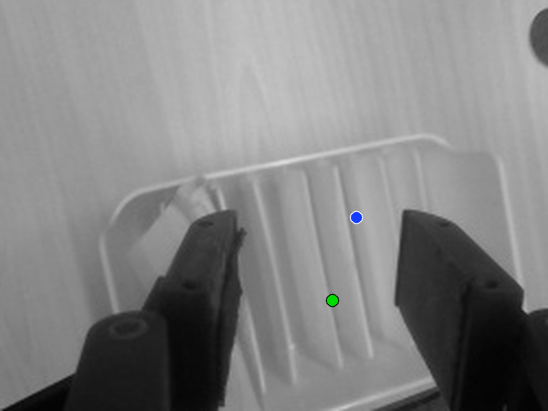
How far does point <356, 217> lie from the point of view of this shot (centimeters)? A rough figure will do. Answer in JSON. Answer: {"estimate_cm": 35}
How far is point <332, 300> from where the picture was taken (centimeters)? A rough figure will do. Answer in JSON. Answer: {"estimate_cm": 35}
